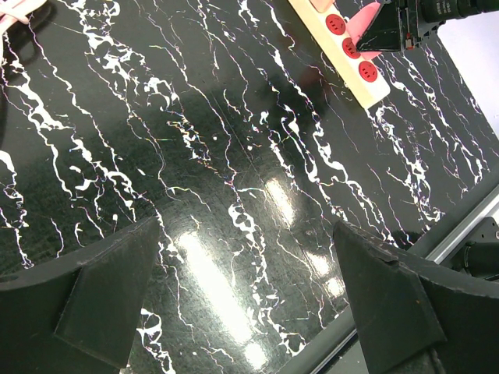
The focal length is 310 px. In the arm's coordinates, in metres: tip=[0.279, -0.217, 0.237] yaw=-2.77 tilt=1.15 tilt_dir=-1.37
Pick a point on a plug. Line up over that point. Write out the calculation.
Plug: at (355, 28)
Where the gripper would land: (180, 251)
Gap right in the picture ≈ 0.219 m
Gap up in the picture ≈ 0.322 m
Picture right, in the arm's axes = (cos(yaw), sin(yaw)) = (cos(-2.77), sin(-2.77)) = (-0.932, -0.363)
Picture up, in the arm's axes = (-sin(yaw), cos(yaw)) = (0.363, -0.932)
Move = gap right * picture right + gap up * picture up = 0.219 * (-0.932, -0.363) + 0.322 * (0.363, -0.932) = (-0.087, -0.380) m
Target = tip + move = (0.279, -0.217) + (-0.087, -0.380) = (0.192, -0.597) m
Distance to move = sqrt((-0.087)^2 + (-0.380)^2) = 0.390 m
Already lined up (within 0.02 m)? 0.390 >= 0.02, so no
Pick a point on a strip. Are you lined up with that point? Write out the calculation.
Strip: at (373, 87)
Where the gripper would land: (180, 251)
Gap right in the picture ≈ 0.276 m
Gap up in the picture ≈ 0.260 m
Picture right, in the arm's axes = (cos(yaw), sin(yaw)) = (cos(-2.77), sin(-2.77)) = (-0.932, -0.363)
Picture up, in the arm's axes = (-sin(yaw), cos(yaw)) = (0.363, -0.932)
Move = gap right * picture right + gap up * picture up = 0.276 * (-0.932, -0.363) + 0.260 * (0.363, -0.932) = (-0.163, -0.343) m
Target = tip + move = (0.279, -0.217) + (-0.163, -0.343) = (0.116, -0.560) m
Distance to move = sqrt((-0.163)^2 + (-0.343)^2) = 0.380 m
Lined up (within 0.02 m)? 0.380 >= 0.02, so no
